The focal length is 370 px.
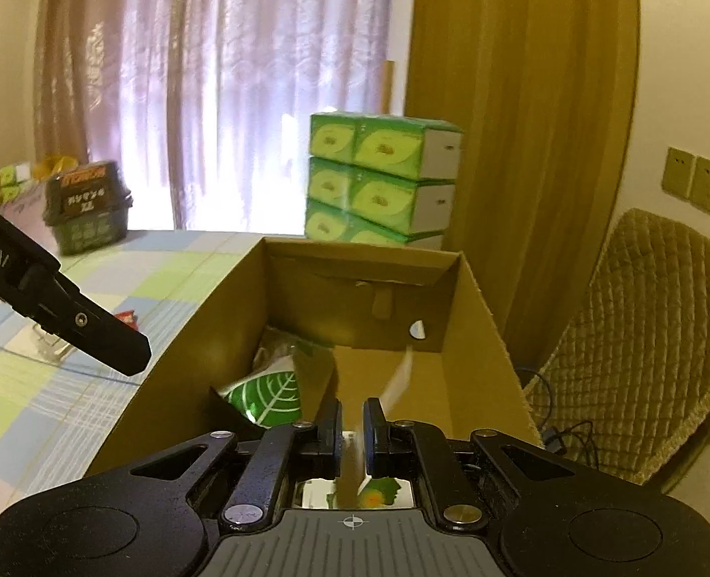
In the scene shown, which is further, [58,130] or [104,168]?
[58,130]

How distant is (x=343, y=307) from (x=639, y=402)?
0.505 metres

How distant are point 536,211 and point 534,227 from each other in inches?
1.40

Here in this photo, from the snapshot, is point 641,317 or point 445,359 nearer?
point 445,359

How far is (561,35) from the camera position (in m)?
0.523

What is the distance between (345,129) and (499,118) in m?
0.299

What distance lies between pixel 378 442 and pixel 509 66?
0.718 meters

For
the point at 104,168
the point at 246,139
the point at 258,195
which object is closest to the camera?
the point at 104,168

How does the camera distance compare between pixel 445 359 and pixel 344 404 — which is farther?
pixel 445 359

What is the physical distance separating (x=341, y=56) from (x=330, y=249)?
4.077ft

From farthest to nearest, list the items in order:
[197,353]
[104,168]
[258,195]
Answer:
[258,195], [104,168], [197,353]

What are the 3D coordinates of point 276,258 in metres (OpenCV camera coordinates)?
(-0.082, -0.032, 0.386)

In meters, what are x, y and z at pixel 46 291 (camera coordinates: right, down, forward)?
(-0.089, -0.001, 0.081)

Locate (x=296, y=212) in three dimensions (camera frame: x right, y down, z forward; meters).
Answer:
(-0.253, -0.333, 1.594)

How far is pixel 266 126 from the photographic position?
142.0 centimetres

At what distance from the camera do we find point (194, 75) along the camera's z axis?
1.273 meters

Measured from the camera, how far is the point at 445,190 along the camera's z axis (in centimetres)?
53.2

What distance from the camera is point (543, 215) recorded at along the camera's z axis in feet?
2.313

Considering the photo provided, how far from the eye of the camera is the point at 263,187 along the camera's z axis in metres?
1.556

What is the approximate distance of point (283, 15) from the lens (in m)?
1.186

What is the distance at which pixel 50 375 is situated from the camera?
13.04 inches

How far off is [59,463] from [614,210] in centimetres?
102.0

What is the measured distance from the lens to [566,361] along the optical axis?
706 mm
